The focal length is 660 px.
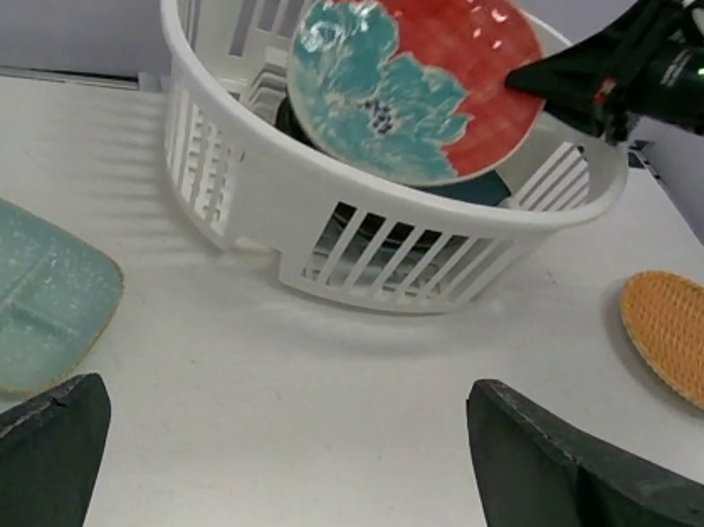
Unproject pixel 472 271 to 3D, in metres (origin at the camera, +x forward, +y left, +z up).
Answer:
(0.552, -0.099, -0.007)

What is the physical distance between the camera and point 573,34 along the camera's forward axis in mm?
812

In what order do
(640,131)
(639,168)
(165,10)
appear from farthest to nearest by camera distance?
(640,131), (639,168), (165,10)

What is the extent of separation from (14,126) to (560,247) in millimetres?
560

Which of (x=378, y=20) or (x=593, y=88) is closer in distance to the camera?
(x=593, y=88)

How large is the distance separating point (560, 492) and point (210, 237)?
48.0 centimetres

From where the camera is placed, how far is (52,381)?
42.2 centimetres

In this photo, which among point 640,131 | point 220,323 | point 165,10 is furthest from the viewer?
point 640,131

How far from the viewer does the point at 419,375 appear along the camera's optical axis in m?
0.552

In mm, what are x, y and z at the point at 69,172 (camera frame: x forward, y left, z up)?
(557, 242, 79)

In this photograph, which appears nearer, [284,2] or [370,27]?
[370,27]

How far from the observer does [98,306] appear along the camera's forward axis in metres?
0.462

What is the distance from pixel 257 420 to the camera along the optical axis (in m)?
0.470

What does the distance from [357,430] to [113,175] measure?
12.00 inches

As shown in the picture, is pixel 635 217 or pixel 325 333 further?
pixel 635 217

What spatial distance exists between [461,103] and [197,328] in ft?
0.929

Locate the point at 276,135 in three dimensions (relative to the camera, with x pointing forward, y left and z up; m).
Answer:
(0.427, 0.049, 0.081)

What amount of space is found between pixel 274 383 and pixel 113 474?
13.7 centimetres

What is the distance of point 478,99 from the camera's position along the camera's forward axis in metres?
0.562

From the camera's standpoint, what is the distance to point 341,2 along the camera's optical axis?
22.49 inches

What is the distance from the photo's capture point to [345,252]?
1.705 feet

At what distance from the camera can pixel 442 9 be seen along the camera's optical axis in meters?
0.569

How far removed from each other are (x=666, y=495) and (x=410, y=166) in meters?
0.485
